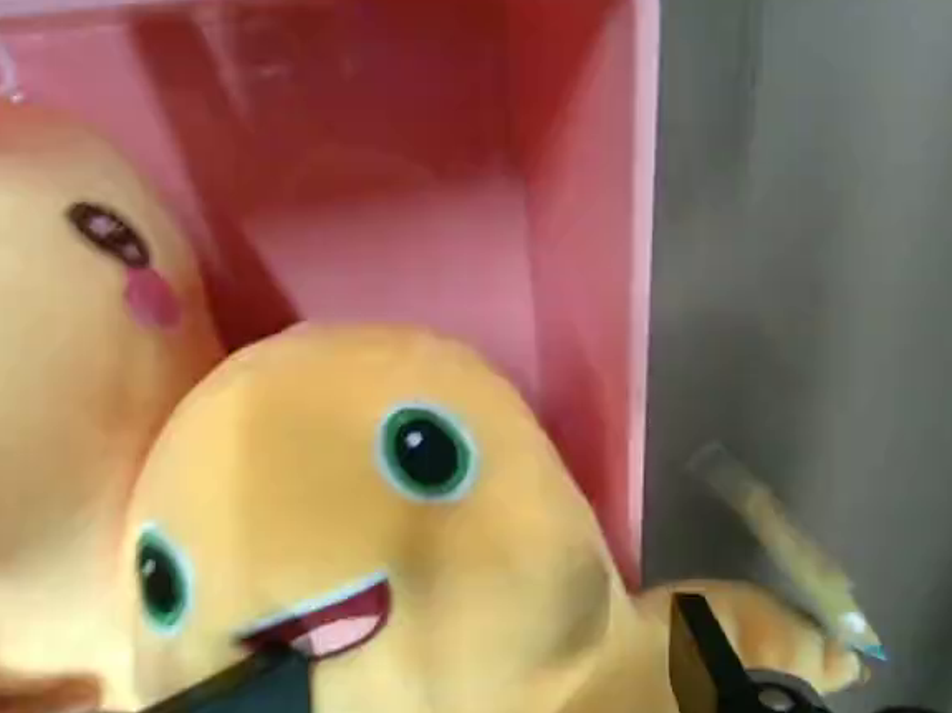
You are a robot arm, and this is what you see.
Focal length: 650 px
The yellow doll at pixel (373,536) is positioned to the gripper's left.
